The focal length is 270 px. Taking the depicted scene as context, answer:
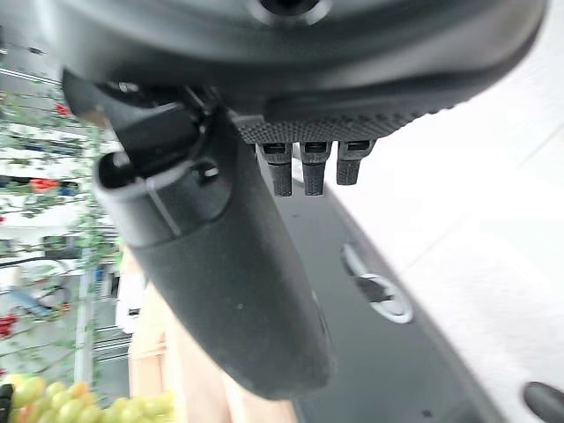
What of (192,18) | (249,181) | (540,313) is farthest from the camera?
(540,313)

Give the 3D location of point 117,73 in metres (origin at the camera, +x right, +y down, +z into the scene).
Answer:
(-0.029, -0.026, 0.047)

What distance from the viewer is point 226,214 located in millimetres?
63

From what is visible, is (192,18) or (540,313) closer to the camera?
(192,18)

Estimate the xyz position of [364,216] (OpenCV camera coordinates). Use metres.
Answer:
(0.229, -0.009, 0.734)

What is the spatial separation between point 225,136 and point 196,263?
0.103ft

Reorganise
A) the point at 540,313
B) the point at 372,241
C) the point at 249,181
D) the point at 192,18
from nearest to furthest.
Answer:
the point at 192,18, the point at 249,181, the point at 540,313, the point at 372,241

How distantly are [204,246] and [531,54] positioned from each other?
0.675m

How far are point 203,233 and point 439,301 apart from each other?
0.653 m

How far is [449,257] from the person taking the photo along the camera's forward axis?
56.4 centimetres

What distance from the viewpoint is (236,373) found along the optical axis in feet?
0.280

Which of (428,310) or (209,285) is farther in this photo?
(428,310)

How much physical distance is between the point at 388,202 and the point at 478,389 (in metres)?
0.428

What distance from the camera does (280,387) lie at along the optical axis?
3.61 inches

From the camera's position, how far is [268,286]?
0.076 meters

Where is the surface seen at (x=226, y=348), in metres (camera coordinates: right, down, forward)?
(-0.017, 0.038, 0.079)

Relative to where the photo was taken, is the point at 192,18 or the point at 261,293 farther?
the point at 261,293

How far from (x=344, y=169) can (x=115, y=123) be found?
0.117m

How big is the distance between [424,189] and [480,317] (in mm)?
284

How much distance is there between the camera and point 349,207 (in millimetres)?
777

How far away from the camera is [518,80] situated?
47.6 centimetres

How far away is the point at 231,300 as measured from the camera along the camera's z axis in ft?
0.238

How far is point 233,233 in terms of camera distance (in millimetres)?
65
